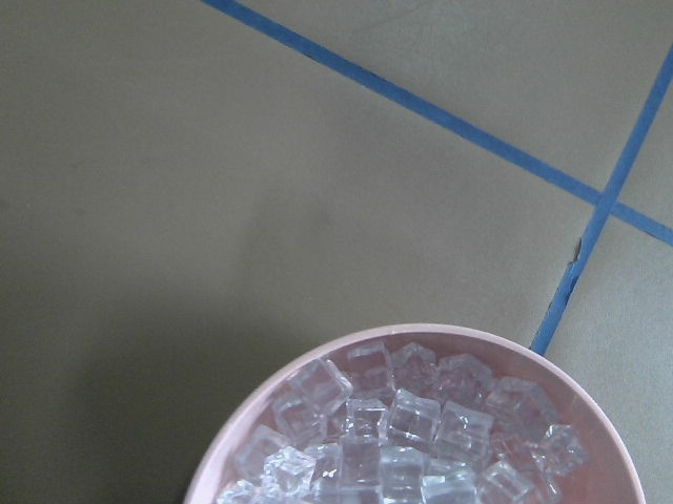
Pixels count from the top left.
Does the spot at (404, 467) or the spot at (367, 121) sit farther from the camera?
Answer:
The spot at (367, 121)
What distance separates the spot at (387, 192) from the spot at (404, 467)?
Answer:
0.160 metres
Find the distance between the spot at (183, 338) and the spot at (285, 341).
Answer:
0.062 metres
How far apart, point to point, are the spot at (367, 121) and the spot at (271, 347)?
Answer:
0.154 metres
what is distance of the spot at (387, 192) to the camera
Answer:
0.309 metres
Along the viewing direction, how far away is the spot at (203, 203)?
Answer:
0.300 metres
